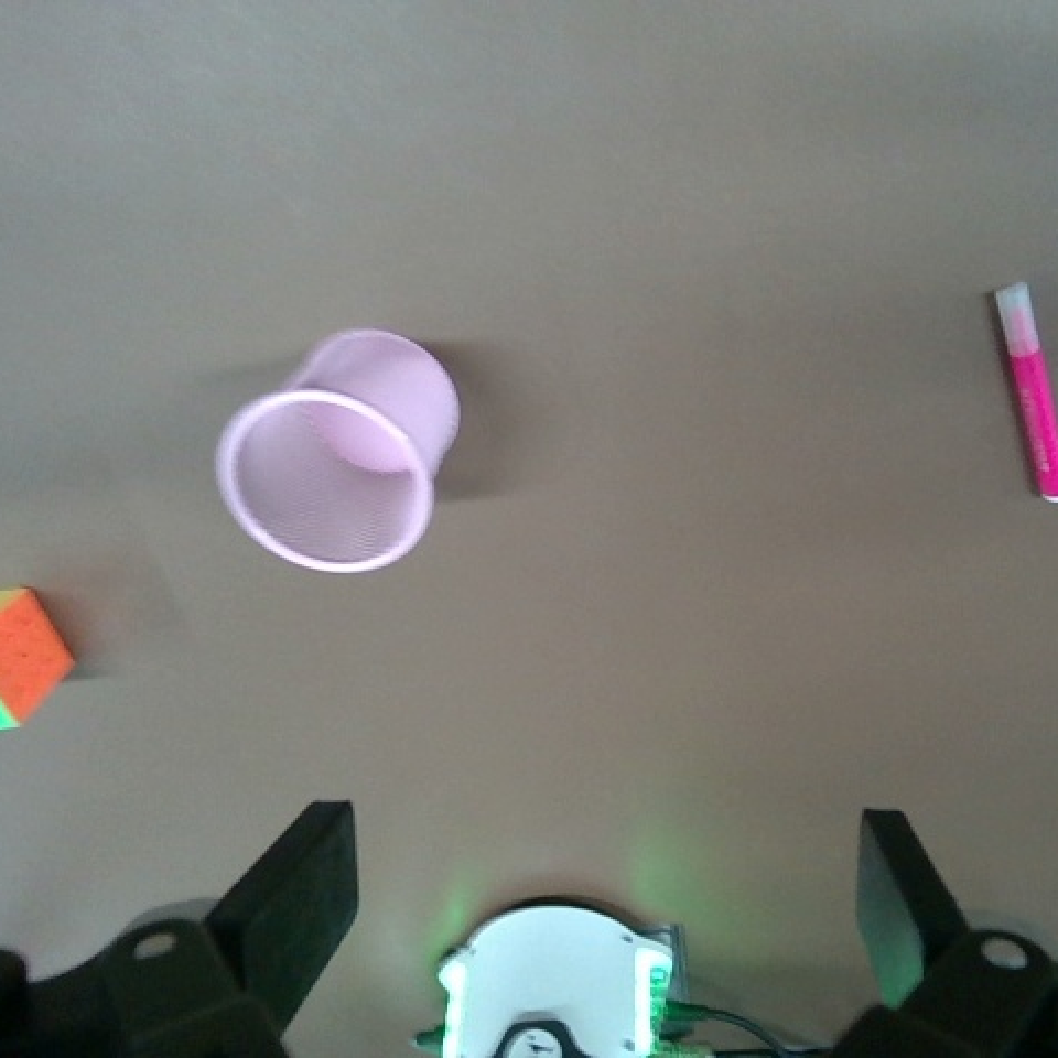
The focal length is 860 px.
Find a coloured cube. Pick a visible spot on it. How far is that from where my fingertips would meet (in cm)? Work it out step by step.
Where the fingertips would meet: at (606, 861), depth ≈ 16.4 cm
Coloured cube: at (9, 660), depth ≈ 48.7 cm
Forward = object depth - fingertip depth = 48.7 - 16.4 = 32.3 cm
Right of the fingertips ≈ -36.3 cm
Down from the fingertips ≈ 0.8 cm
Total distance = √(forward² + right² + down²) = √(32.3² + (-36.3)² + 0.8²) = 48.6 cm
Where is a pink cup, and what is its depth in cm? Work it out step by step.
Position in the image: (329, 463)
Edges: (254, 538), (447, 378)
Apparent span = √((447 - 254)² + (538 - 378)²) = 251 px
Physical span ≈ 12.4 cm
Distance from the camera = focal length × physical span / apparent span = 860 × 12.4 / 251 = 42.5 cm
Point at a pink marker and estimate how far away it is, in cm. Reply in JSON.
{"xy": [1015, 303], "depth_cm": 43.5}
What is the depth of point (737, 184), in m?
0.41
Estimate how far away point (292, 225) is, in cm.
41.0
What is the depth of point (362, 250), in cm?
41.6
